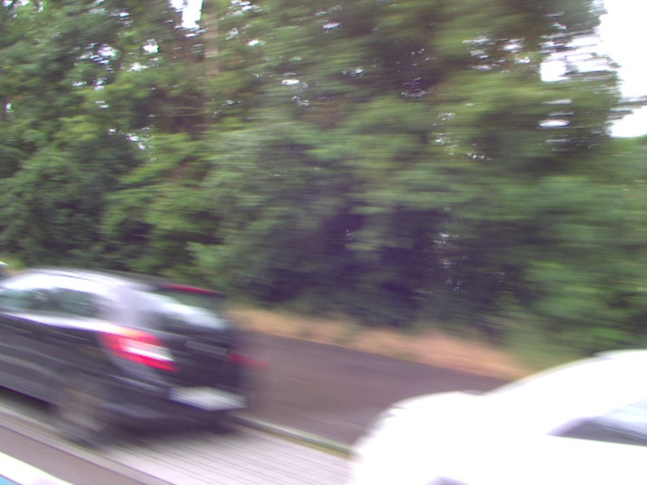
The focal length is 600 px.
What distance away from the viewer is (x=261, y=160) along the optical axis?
1195cm

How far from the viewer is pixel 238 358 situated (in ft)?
19.8

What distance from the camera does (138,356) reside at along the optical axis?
5113 mm

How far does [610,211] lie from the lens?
33.6 ft

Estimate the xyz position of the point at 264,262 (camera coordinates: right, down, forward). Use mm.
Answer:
(-1277, 445, 13494)

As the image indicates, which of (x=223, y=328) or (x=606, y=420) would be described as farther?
(x=223, y=328)

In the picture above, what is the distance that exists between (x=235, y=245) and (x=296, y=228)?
2828 mm

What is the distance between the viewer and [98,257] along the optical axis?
63.0 feet

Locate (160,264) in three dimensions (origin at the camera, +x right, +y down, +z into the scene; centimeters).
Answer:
(-456, 64, 1746)

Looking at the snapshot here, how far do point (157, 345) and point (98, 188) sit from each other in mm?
16971

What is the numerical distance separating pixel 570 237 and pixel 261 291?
830cm

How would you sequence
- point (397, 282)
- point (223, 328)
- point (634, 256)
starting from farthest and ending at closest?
point (397, 282) > point (634, 256) > point (223, 328)

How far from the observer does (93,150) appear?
2053 cm

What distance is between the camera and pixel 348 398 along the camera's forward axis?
7.86m

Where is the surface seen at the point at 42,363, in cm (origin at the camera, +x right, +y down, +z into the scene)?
(-250, 106, 557)

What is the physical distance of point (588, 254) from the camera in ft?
34.1

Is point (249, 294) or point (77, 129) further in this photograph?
point (77, 129)

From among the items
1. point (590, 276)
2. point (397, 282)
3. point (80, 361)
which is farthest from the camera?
point (397, 282)

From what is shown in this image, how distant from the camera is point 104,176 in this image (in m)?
19.4

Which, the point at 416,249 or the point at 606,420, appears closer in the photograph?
the point at 606,420

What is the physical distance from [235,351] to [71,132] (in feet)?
51.5

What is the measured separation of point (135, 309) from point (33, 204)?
1770 centimetres

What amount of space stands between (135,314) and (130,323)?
10cm
